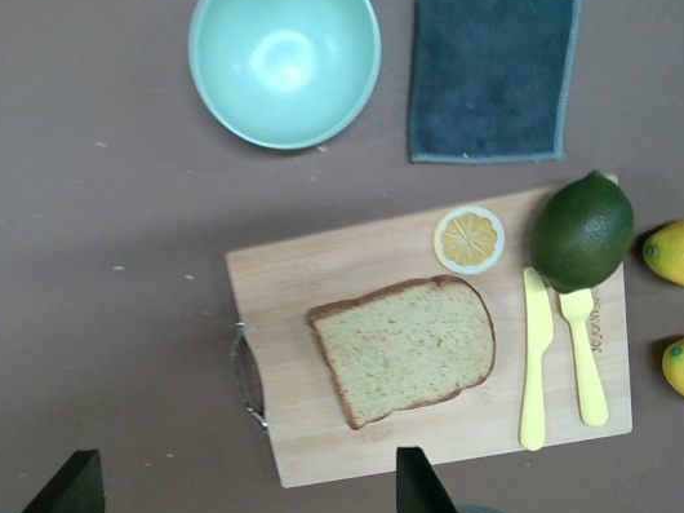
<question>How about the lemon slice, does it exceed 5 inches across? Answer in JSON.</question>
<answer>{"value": false}</answer>
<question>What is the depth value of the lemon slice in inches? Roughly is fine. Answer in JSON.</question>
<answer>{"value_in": 16}</answer>
